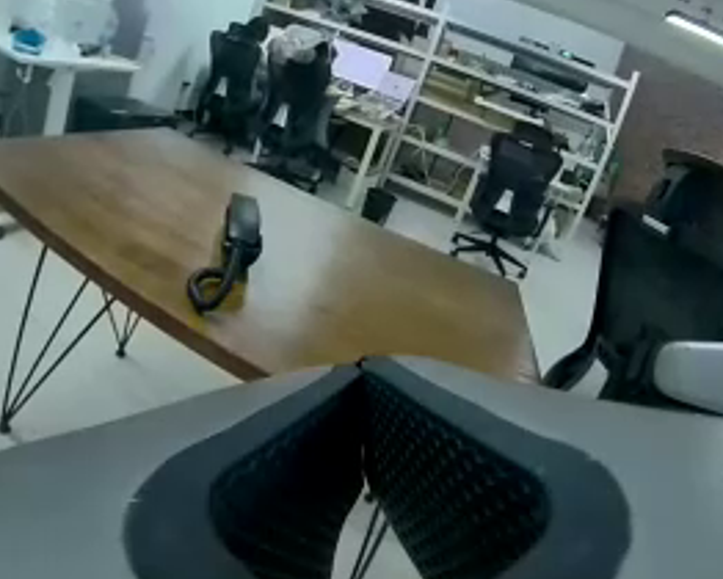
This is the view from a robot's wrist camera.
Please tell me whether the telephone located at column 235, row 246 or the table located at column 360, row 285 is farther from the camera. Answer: The table.
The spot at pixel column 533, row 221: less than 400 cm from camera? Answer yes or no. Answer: Yes.
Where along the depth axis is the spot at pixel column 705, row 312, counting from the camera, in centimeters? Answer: 72.6 cm.
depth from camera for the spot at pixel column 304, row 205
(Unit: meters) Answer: 0.864 m.
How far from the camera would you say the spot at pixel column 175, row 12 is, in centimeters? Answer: 232.9 cm.
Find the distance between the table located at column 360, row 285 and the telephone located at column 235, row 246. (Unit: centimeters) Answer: 21.4 cm.
